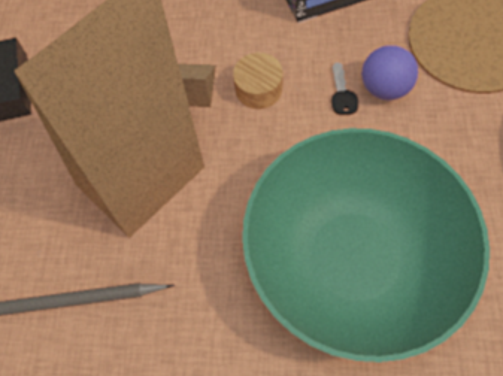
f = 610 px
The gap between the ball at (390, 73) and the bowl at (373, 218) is 4.9 cm.
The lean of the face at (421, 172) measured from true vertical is 26 degrees.
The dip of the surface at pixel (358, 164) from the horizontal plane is 54 degrees.
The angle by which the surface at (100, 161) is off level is 90 degrees.
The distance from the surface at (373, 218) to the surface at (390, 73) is 9.9 cm.
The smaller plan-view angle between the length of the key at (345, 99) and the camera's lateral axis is 84 degrees.
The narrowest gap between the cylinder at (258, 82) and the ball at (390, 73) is 5.7 cm.
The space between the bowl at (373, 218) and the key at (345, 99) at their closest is 5.0 cm.
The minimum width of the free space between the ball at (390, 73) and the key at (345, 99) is 0.8 cm.
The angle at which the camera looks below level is 67 degrees.
